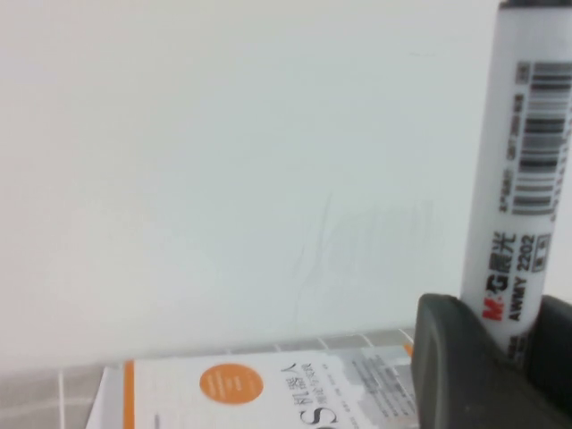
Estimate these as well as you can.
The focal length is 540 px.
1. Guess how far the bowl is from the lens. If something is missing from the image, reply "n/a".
n/a
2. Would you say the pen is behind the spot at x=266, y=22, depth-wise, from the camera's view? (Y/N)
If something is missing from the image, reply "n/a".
N
